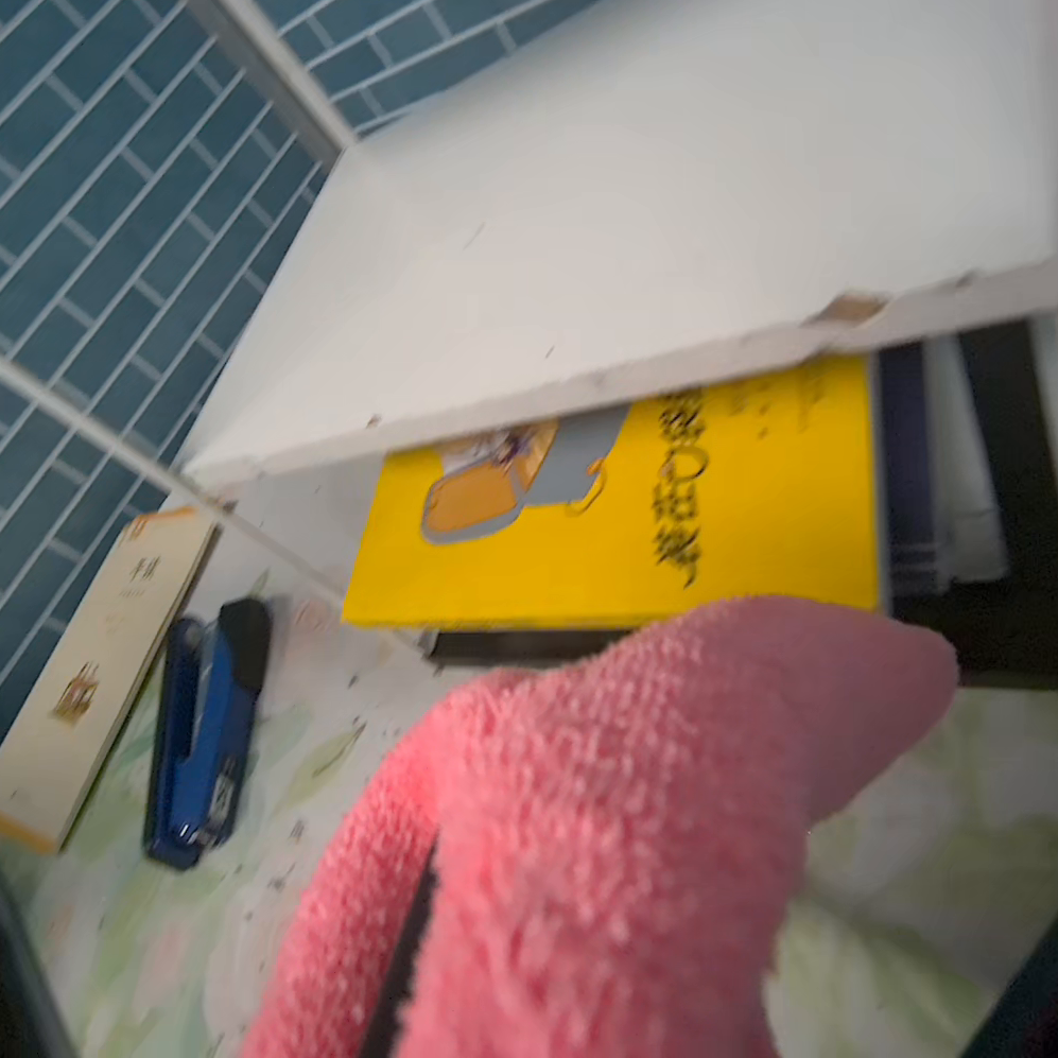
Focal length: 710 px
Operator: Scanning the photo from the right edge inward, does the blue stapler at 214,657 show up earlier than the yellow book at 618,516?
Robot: no
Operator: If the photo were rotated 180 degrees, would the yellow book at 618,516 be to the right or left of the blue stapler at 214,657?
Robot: left
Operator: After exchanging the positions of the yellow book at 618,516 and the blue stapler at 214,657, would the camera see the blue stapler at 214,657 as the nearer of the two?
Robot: yes
